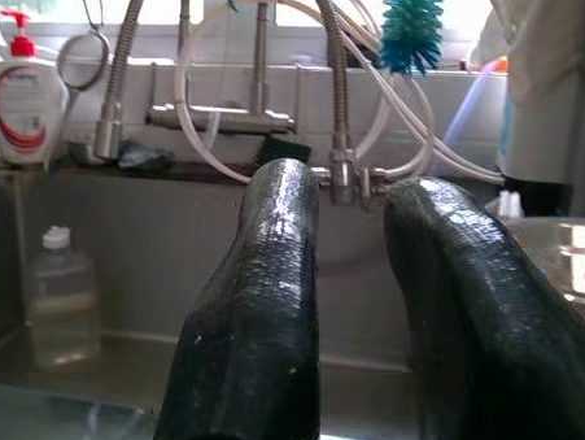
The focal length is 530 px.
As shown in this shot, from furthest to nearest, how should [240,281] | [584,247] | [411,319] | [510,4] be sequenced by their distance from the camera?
[510,4], [584,247], [411,319], [240,281]

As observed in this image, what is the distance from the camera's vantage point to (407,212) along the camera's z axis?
9.0 cm

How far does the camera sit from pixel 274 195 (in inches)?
3.41

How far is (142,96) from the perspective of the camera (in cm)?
65.0

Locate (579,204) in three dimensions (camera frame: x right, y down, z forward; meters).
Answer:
(0.222, -0.013, 0.409)

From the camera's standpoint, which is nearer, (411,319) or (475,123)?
(411,319)

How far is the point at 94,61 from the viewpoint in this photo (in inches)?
24.97

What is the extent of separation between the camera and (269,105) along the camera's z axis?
1.990ft

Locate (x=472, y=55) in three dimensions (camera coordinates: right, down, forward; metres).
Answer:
(0.208, -0.190, 0.593)

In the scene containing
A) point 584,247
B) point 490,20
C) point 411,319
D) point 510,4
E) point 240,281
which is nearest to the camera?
point 240,281

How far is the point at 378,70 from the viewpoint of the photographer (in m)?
0.56

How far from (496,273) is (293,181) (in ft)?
0.13

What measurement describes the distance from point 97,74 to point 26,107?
95 millimetres

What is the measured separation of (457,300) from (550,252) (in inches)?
9.52

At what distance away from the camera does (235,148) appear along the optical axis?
2.058 feet

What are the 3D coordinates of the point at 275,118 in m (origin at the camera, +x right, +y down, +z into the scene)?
(-0.019, -0.117, 0.594)

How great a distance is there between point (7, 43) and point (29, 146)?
0.460 ft

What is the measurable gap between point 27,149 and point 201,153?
23.2cm

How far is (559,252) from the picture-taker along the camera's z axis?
279 mm

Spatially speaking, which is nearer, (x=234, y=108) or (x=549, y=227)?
(x=549, y=227)

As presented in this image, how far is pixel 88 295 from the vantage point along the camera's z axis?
619 millimetres

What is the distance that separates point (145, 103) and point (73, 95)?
91mm

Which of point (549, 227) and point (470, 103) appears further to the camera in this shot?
point (470, 103)
